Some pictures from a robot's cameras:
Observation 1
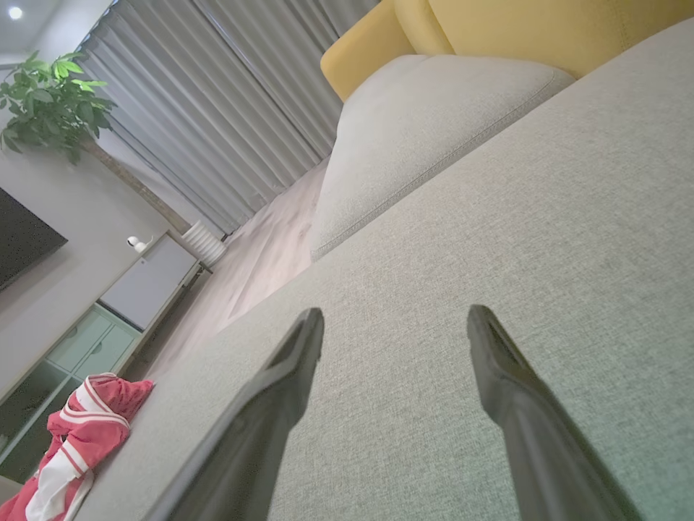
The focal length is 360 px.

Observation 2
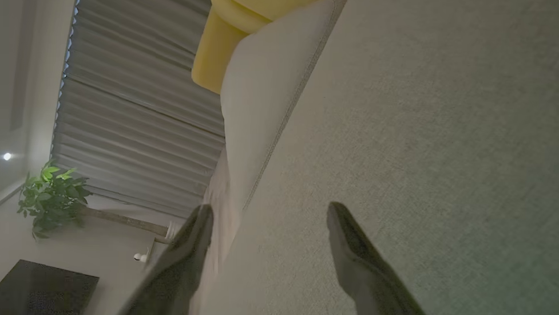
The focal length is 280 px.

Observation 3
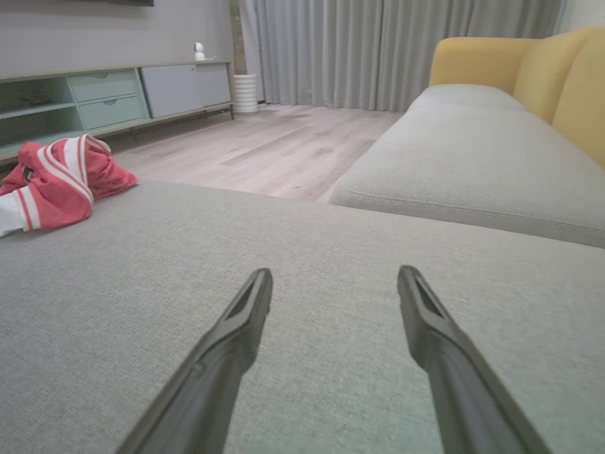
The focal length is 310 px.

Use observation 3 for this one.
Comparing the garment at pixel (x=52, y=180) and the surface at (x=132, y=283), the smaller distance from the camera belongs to the surface at (x=132, y=283).
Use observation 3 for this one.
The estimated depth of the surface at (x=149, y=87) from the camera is 2.21 m.
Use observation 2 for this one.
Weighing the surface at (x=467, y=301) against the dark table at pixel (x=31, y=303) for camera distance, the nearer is the surface at (x=467, y=301).
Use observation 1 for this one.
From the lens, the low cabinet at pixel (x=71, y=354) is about 1.98 m away.
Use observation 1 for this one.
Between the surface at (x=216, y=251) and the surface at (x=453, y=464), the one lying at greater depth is the surface at (x=216, y=251).
